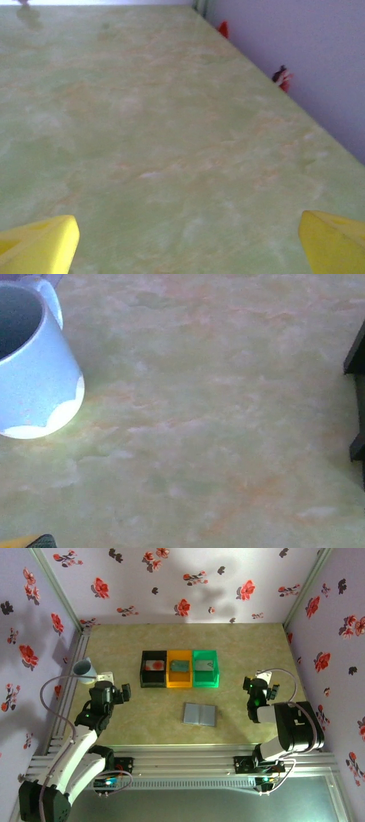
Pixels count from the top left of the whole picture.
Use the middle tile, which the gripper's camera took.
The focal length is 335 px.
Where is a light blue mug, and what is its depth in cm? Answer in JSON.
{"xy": [4, 361], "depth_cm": 20.2}
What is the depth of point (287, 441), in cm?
27.8
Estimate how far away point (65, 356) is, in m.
0.25
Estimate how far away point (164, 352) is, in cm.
33.1
